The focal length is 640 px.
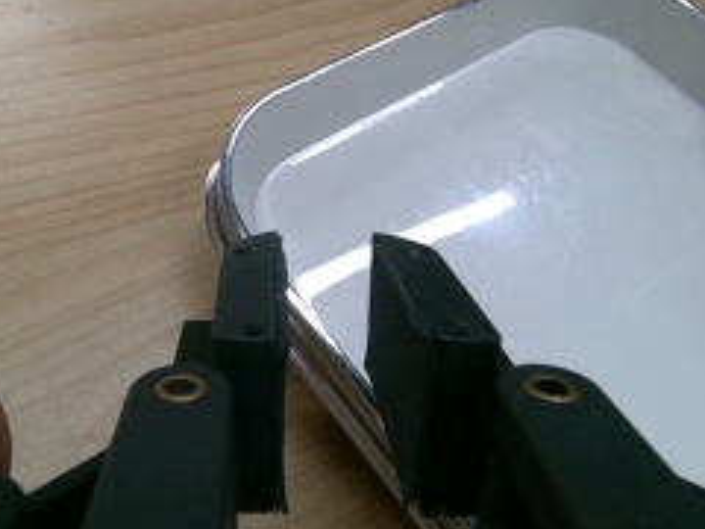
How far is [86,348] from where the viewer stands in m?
0.131

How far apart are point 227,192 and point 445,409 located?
67 mm

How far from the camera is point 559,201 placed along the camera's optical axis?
7.25 inches

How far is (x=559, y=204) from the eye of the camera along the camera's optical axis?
0.603 feet

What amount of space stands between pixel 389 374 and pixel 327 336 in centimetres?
1.7

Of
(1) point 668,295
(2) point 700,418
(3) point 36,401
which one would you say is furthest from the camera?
(1) point 668,295

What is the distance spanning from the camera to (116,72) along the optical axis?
17.8 cm

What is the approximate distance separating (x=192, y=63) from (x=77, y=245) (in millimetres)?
75

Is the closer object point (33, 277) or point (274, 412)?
point (274, 412)

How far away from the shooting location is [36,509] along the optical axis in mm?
60

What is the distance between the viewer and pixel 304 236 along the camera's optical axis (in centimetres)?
16.0

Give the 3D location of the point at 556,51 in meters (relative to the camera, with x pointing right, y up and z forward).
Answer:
(0.063, 0.067, 0.207)

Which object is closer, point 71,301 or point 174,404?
point 174,404

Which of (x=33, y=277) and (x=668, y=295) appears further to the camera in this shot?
(x=668, y=295)

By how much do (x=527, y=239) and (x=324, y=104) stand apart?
0.212ft

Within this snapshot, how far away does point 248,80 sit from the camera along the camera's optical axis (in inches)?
7.60

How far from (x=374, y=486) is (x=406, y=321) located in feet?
0.220

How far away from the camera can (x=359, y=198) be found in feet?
0.559

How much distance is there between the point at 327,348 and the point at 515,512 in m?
0.040

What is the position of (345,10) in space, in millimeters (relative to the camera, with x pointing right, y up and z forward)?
(-3, 91, 228)

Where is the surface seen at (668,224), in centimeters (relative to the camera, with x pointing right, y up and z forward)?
(8.5, 1.1, 18.6)

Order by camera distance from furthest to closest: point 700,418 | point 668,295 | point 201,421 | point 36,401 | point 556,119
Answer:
point 556,119 → point 668,295 → point 700,418 → point 36,401 → point 201,421

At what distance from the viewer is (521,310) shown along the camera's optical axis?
0.164 metres
